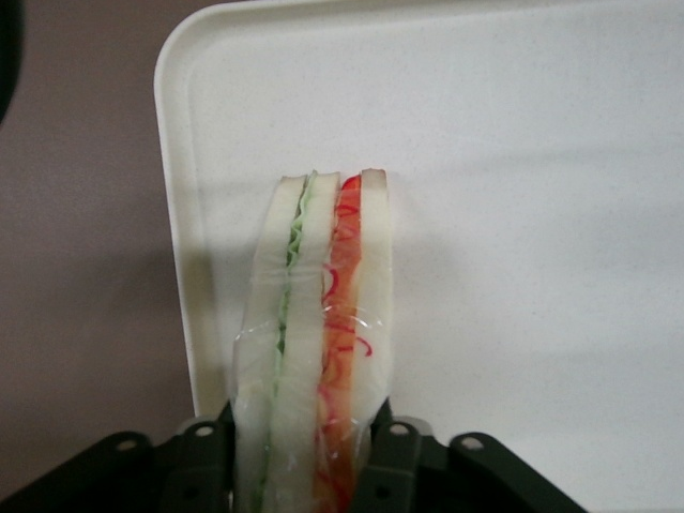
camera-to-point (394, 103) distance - 0.189 m.
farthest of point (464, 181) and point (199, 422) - Point (464, 181).
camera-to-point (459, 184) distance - 0.191 m.
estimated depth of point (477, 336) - 0.197 m.
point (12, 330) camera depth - 0.210 m.
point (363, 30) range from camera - 0.187 m.
